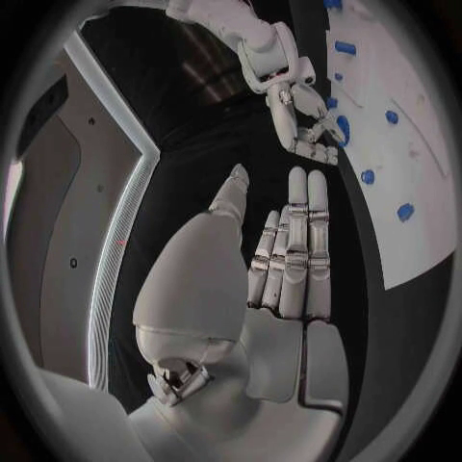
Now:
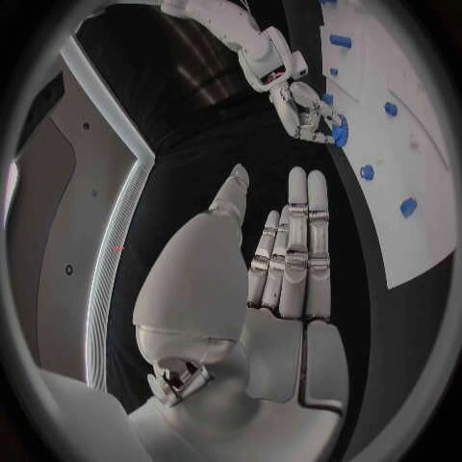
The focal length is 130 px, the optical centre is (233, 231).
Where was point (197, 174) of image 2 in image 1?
[202, 172]
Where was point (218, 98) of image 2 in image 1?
[223, 96]
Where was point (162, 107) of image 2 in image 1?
[167, 104]
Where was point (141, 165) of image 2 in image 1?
[146, 161]
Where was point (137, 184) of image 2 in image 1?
[141, 180]
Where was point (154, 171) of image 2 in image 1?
[158, 168]
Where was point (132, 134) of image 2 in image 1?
[137, 130]
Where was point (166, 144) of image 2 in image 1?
[170, 141]
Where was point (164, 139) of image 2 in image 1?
[168, 135]
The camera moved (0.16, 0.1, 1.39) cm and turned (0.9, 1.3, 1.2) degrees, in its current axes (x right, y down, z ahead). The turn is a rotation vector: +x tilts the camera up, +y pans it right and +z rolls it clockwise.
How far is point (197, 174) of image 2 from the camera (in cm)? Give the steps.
Match in image 1: (202, 172)
Lens distortion: too large to triangulate
Estimated depth ≈ 108.8 cm
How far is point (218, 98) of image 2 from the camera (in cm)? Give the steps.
Match in image 1: (223, 96)
Lens distortion: too large to triangulate
Estimated depth ≈ 107.0 cm
